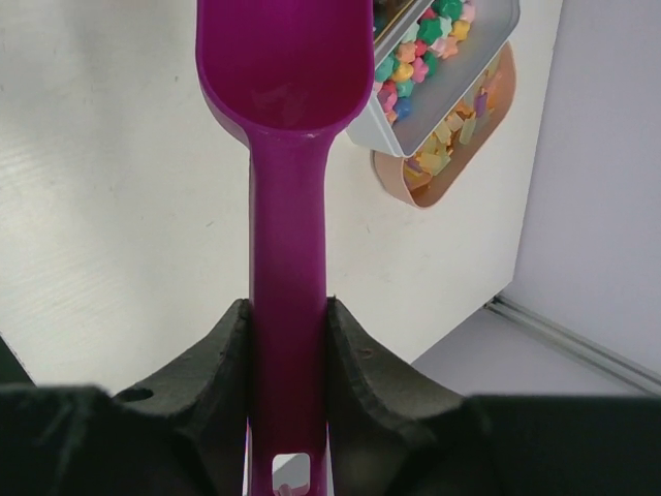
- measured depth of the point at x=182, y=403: 6.2 cm
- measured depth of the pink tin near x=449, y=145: 50.0 cm
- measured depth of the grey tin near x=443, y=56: 45.3 cm
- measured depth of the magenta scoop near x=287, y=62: 13.9 cm
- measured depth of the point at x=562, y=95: 64.1 cm
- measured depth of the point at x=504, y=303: 86.9 cm
